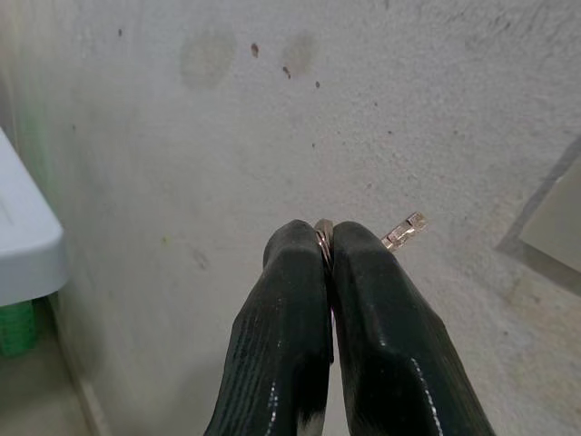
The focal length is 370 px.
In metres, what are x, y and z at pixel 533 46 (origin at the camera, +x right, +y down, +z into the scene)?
(0.092, -0.063, 0.134)

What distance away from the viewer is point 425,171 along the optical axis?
0.171 metres

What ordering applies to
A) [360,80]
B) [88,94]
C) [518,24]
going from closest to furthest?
[518,24] < [360,80] < [88,94]

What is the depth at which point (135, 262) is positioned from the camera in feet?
1.546

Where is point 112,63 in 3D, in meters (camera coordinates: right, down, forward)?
(-0.200, -0.175, 0.414)

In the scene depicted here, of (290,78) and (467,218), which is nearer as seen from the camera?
(467,218)

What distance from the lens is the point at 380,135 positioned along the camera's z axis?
0.606 ft

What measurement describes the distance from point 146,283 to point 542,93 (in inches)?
17.25

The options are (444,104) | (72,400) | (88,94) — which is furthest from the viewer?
(72,400)

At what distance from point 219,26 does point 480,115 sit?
0.199m

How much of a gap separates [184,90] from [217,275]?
6.34 inches

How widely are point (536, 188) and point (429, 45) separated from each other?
76 millimetres

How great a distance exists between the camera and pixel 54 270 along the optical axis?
24.8 centimetres

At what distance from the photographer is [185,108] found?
1.029 feet

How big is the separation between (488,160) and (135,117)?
1.160ft

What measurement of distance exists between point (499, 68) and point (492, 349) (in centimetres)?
12.0

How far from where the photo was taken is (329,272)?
85 millimetres

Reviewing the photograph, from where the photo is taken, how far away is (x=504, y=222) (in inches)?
5.92

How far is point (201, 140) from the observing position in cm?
30.3

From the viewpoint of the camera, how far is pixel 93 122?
0.500 metres

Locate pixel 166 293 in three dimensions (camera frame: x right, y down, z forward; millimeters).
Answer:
(-136, 87, 411)

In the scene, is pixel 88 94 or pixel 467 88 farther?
pixel 88 94

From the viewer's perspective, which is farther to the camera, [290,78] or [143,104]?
[143,104]
